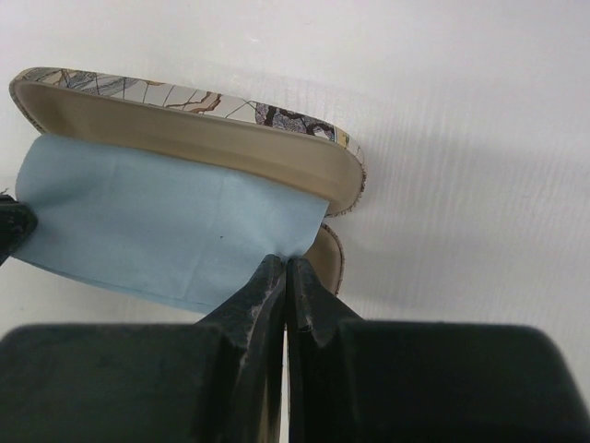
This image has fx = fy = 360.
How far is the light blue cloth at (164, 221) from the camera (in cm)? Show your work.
Actual span ≈ 6.1 cm
Edge pixels: (146, 298), (180, 160)
Apparent span = √((180 - 146)² + (298 - 160)²) = 142 px
Distance from the camera = focal length × actual span / apparent span = 360 × 6.1 / 142 = 15.5 cm
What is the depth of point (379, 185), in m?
0.18
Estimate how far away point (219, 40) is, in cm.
18.4
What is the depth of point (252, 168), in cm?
15.6
